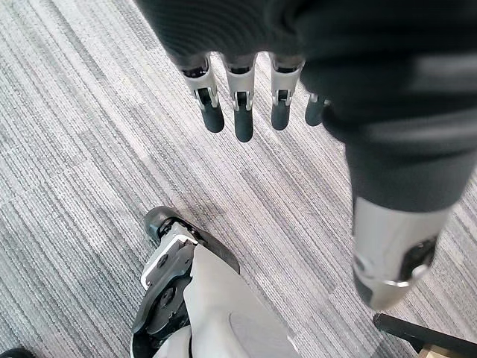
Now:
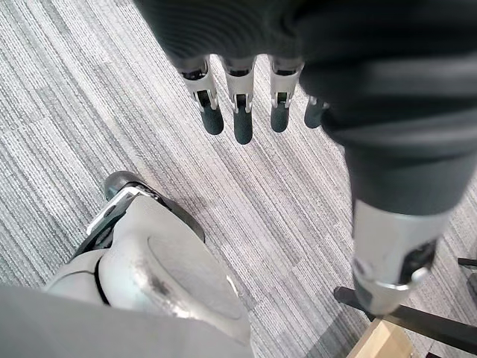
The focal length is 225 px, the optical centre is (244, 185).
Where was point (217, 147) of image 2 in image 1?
[245, 175]
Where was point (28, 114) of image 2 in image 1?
[72, 158]
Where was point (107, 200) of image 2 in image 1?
[148, 237]
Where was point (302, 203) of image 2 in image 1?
[334, 226]
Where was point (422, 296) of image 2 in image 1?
[466, 319]
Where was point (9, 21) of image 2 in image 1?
[50, 72]
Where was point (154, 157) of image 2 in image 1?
[188, 190]
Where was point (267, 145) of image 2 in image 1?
[294, 170]
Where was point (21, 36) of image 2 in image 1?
[62, 85]
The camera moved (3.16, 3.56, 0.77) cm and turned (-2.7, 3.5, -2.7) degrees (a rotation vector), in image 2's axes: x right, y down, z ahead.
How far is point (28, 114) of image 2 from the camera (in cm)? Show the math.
In image 1: (72, 158)
Lens distortion: small
Without the rotation = (72, 158) rotated by (2.7, -3.5, 2.7) degrees = (49, 137)
Shift in y = 137 - 114 = 23 px
Pixels from centre = 137 - 185 = -48 px
Depth = (focal length × move down - pixels from centre × move ahead) / shift = (225 × 3.56 - (-48) × 0.77) / 23 = (801 - (-36.96)) / 23 = 837.96 / 23 = 36.4 cm
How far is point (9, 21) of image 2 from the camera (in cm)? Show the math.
In image 1: (50, 72)
Lens distortion: too large to triangulate
Estimated depth ≈ 38.4 cm
